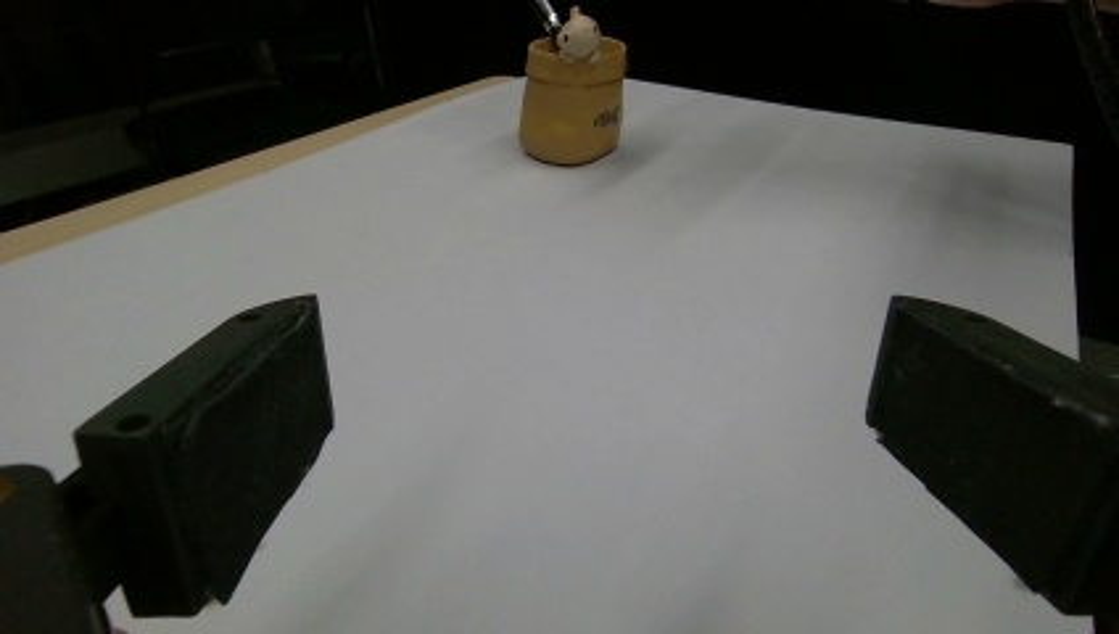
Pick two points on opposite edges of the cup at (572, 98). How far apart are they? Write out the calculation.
True size ≈ 7.1 cm
Edge pixels: (566, 165), (576, 62)
Size in pixels = √((576 - 566)² + (165 - 62)²) = 103 px
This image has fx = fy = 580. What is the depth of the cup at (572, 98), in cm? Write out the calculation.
Distance = focal length · true size / size in pixels = 580 · 7.1 / 103 = 40.0 cm
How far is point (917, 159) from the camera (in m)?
0.461
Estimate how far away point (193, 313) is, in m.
0.284
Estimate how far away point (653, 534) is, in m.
0.187
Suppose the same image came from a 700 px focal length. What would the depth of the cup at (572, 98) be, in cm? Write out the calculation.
Distance = focal length · true size / size in pixels = 700 · 7.1 / 103 = 48.3 cm
